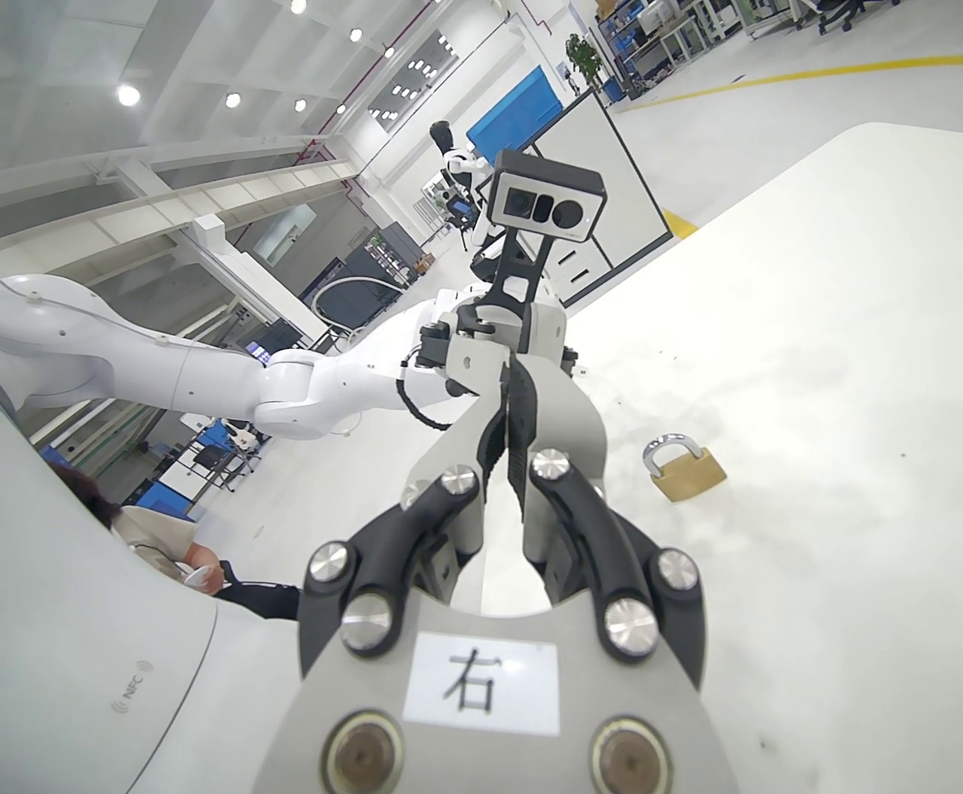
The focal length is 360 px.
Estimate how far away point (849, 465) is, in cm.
20.3
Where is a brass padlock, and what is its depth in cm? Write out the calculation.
Position in the image: (690, 475)
Edges: (654, 484), (706, 448)
Apparent size = sqrt((706 - 654)^2 + (484 - 448)^2) = 63 px
Actual size ≈ 4.4 cm
Distance = focal length * actual size / apparent size = 360 * 4.4 / 63 = 25.1 cm
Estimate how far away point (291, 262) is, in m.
6.087
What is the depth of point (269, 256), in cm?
597.4
